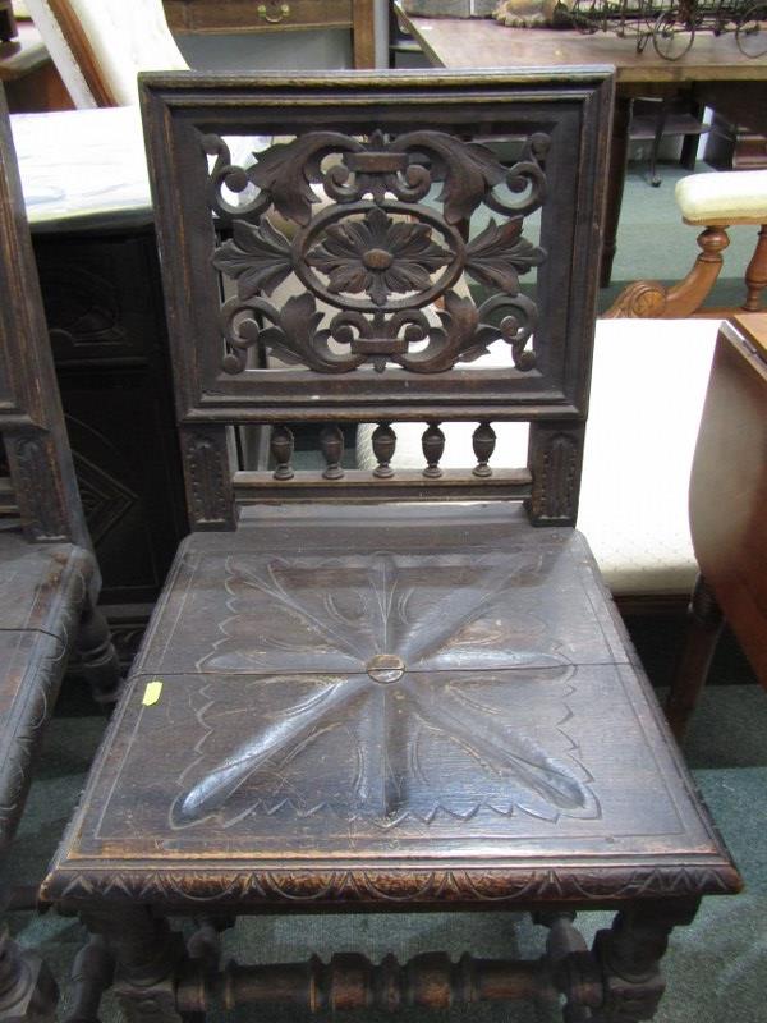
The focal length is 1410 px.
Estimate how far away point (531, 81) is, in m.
1.158
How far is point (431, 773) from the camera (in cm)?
107.3
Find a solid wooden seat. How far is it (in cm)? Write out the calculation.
Location: (389, 725)
Endpoints: (118, 725), (660, 725)
Apparent size = 660 - 118 = 542 px
Physical size ≈ 42.5 cm
Distance = focal length * physical size / apparent size = 1410 * 42.5 / 542 = 110.6 cm
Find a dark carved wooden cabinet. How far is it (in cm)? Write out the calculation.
Location: (118, 409)
Endpoints: (95, 233), (133, 651)
Apparent size = sqrt((133 - 95)^2 + (651 - 233)^2) = 420 px
Physical size ≈ 45.0 cm
Distance = focal length * physical size / apparent size = 1410 * 45.0 / 420 = 151.1 cm
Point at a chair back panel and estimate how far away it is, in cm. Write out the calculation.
Location: (381, 252)
Endpoints: (162, 252), (596, 252)
Apparent size = 596 - 162 = 434 px
Physical size ≈ 37.6 cm
Distance = focal length * physical size / apparent size = 1410 * 37.6 / 434 = 122.2 cm
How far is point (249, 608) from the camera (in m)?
1.232
